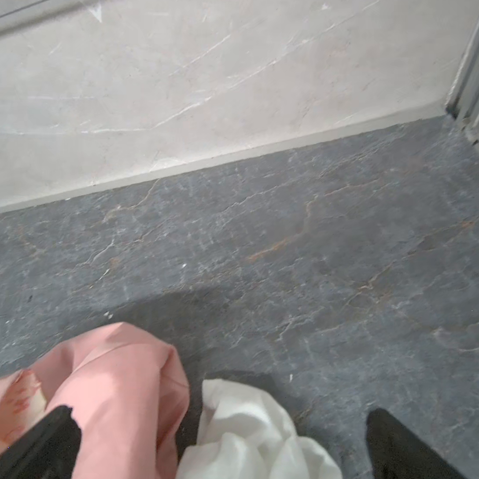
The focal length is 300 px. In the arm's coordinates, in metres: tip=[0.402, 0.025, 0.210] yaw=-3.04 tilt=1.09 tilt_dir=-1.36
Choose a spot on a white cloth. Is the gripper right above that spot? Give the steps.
White cloth: at (252, 470)
Going straight down, the gripper lands at: (264, 450)
Gap right in the picture ≈ -0.008 m
Gap up in the picture ≈ -0.012 m
Picture right, in the arm's axes = (cos(yaw), sin(yaw)) = (cos(-3.04), sin(-3.04)) = (-0.995, -0.101)
Picture up, in the arm's axes = (-sin(yaw), cos(yaw)) = (0.101, -0.995)
Move = gap right · picture right + gap up · picture up = -0.008 · (-0.995, -0.101) + (-0.012) · (0.101, -0.995) = (0.007, 0.013) m
Goal = tip + move = (0.402, 0.025) + (0.007, 0.013) = (0.409, 0.038) m
Length of the move = √(0.007² + 0.013²) = 0.015 m
Lined up (within 0.02 m)? 0.015 < 0.02, so yes
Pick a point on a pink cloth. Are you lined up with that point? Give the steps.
Pink cloth: at (114, 373)
Going straight down, the gripper lands at: (264, 450)
Gap right in the picture ≈ -0.094 m
Gap up in the picture ≈ 0.041 m
Picture right, in the arm's axes = (cos(yaw), sin(yaw)) = (cos(-3.04), sin(-3.04)) = (-0.995, -0.101)
Picture up, in the arm's axes = (-sin(yaw), cos(yaw)) = (0.101, -0.995)
Move = gap right · picture right + gap up · picture up = -0.094 · (-0.995, -0.101) + 0.041 · (0.101, -0.995) = (0.098, -0.031) m
Goal = tip + move = (0.402, 0.025) + (0.098, -0.031) = (0.500, -0.006) m
Length of the move = √(0.098² + (-0.031)²) = 0.103 m
Lined up (within 0.02 m)? 0.103 ≥ 0.02, so no
